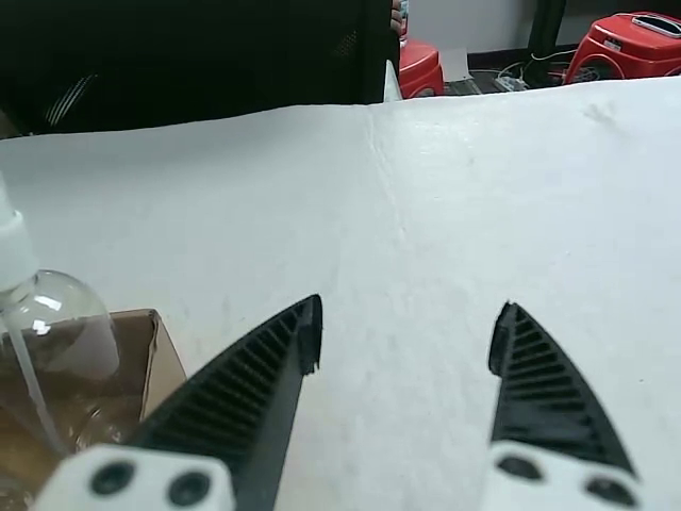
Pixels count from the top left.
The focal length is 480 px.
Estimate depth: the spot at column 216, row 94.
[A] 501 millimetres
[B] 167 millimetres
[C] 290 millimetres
[A]
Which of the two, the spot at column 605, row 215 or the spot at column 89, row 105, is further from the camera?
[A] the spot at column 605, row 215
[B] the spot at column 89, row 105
[B]
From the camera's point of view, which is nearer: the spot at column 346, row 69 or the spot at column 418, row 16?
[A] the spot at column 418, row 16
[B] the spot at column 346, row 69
[B]
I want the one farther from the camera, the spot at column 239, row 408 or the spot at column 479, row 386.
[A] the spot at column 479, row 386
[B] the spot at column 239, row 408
[A]
